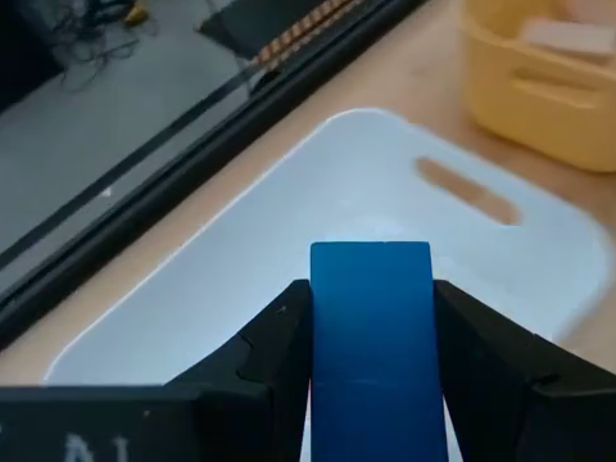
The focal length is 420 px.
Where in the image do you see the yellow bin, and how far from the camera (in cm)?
(603,77), 19.3 cm

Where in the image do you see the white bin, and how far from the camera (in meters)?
(313, 193), 0.218 meters

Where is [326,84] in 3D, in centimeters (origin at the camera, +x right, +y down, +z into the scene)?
(1.6, -12.1, 34.2)

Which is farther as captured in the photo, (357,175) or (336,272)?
(357,175)

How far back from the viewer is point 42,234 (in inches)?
59.09

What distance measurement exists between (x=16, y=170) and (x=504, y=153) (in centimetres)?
195.7

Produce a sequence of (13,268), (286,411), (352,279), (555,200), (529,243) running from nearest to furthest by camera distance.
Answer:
(286,411)
(352,279)
(555,200)
(529,243)
(13,268)

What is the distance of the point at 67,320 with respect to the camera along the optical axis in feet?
0.891

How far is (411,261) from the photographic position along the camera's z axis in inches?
3.78

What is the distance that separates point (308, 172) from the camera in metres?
0.206

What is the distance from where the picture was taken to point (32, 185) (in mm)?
1647

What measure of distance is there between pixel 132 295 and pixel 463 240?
0.526 ft

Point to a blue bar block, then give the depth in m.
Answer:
(372, 340), 0.090 m

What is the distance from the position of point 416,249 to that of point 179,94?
1.859 metres

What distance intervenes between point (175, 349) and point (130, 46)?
2.230 m

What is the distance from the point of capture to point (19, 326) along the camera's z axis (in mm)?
268

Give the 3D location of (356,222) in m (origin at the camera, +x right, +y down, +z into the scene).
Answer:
(0.030, -0.005, 0.258)

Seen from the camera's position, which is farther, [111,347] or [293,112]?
[293,112]

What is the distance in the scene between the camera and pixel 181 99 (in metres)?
1.752

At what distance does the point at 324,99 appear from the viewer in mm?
333
